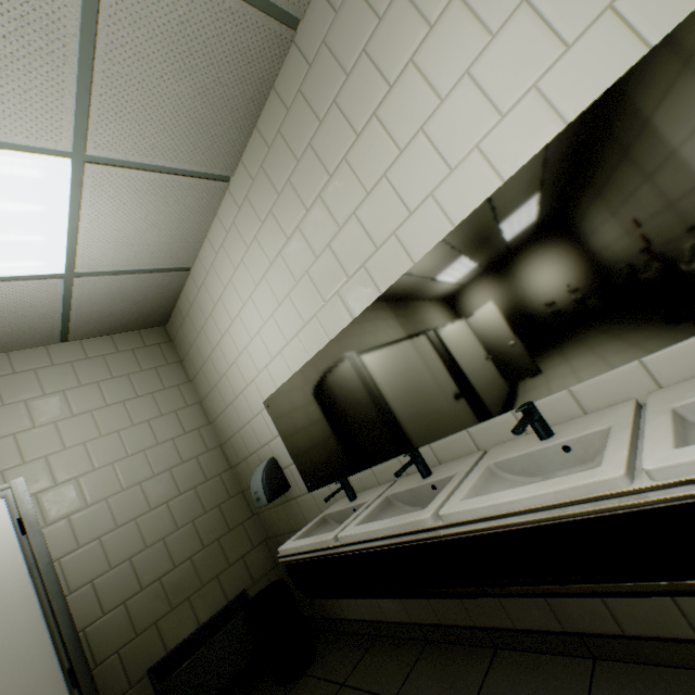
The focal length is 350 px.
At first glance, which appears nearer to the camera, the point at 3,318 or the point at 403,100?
the point at 403,100

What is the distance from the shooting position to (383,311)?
187 cm

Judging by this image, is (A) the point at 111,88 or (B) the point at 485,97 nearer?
(B) the point at 485,97

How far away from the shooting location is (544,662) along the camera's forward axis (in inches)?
64.1

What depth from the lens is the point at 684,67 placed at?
1.00m

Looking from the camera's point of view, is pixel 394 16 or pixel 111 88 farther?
pixel 111 88

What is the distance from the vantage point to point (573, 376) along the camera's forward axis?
135cm

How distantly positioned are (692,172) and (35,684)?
302 centimetres

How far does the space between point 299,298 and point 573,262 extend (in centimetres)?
153

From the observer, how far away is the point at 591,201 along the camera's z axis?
47.2 inches

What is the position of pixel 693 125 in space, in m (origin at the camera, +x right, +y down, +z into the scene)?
(1.00, -0.64, 1.01)

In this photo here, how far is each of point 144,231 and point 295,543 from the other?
90.9 inches

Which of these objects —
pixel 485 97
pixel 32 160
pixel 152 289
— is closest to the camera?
pixel 485 97

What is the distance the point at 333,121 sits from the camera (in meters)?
1.81

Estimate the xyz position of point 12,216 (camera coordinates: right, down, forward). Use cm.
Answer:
(-185, -72, 192)

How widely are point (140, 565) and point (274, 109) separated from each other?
11.1 feet

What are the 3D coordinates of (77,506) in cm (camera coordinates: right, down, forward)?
(-207, 122, 267)

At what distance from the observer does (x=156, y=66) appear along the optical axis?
1646mm

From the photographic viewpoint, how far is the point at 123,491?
2.88 meters

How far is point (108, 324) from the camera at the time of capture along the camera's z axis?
322 centimetres

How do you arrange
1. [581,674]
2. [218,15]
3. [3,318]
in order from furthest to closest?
[3,318] > [218,15] > [581,674]

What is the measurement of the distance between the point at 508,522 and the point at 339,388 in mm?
1334

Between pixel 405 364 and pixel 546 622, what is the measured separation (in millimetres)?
1390
